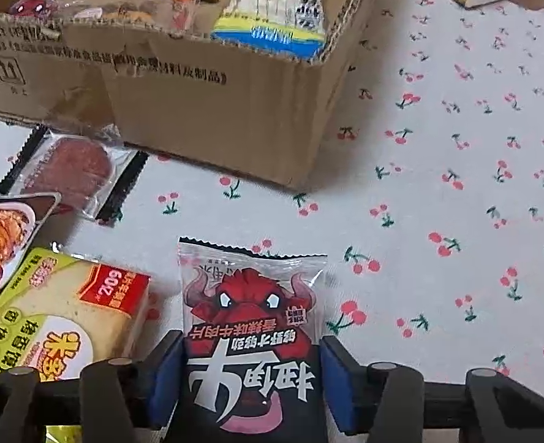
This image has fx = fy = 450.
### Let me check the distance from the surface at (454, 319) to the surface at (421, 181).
Approx. 0.079 m.

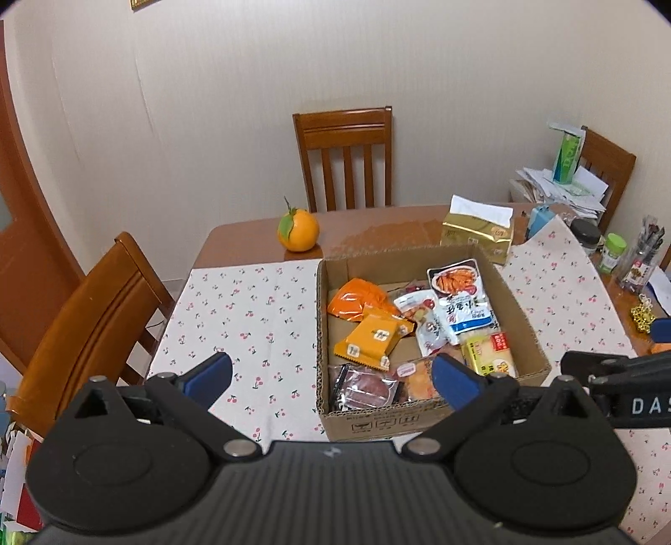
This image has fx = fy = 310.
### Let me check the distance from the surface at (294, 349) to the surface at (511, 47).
Approx. 1.445 m.

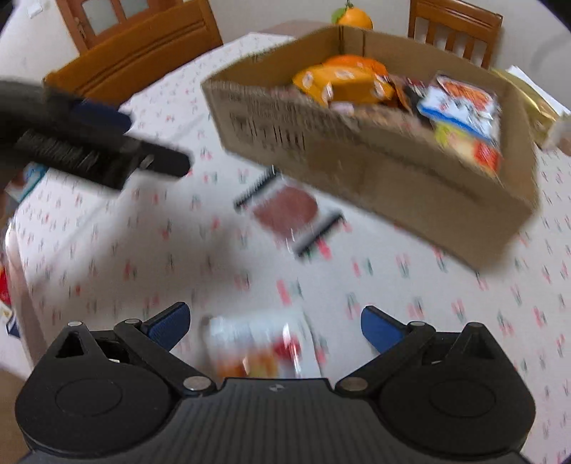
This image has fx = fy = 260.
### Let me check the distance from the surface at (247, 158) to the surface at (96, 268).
Approx. 0.171 m.

